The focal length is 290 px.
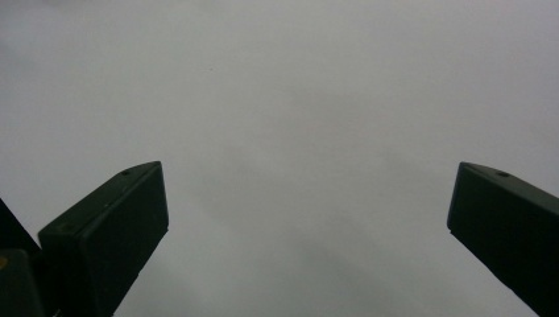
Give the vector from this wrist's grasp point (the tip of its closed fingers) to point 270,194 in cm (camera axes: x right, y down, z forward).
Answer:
(-1.4, 1.4, 6.8)

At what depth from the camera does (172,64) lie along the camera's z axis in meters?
0.24

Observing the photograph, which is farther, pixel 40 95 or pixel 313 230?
pixel 40 95

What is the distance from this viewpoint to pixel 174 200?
0.18 m

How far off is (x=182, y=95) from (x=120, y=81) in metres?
0.06

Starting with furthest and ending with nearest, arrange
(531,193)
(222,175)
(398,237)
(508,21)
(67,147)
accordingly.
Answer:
1. (508,21)
2. (67,147)
3. (222,175)
4. (398,237)
5. (531,193)

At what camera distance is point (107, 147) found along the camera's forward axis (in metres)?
0.21

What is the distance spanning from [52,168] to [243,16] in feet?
0.66

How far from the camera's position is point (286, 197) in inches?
7.03

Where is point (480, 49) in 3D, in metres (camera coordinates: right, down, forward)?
(0.160, -0.087, 0.225)

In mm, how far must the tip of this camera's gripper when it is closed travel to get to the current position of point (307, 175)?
73

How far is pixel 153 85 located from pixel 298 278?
0.611 feet

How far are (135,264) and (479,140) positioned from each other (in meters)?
0.21

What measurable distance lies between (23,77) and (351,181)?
0.969ft

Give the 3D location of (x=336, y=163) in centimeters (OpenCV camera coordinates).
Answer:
(3.8, 0.2, 18.7)

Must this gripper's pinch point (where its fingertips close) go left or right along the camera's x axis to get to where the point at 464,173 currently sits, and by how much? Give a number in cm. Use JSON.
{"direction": "right", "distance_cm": 4.7}

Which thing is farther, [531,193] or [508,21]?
[508,21]

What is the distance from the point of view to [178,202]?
0.18 meters

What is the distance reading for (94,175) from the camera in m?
0.20

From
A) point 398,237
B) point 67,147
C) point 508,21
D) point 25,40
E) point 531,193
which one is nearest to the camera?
point 531,193

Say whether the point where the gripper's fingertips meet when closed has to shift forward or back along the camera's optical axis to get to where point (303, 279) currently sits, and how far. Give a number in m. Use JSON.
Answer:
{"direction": "forward", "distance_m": 0.043}

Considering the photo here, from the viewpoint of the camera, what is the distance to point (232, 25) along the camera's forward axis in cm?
26.3

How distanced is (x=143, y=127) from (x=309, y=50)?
0.478 ft

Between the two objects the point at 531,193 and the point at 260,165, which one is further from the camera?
the point at 260,165

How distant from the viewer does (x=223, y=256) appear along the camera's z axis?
0.16 m

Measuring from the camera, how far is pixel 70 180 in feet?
0.65

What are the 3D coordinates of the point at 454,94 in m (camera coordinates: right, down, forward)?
(0.127, -0.047, 0.206)
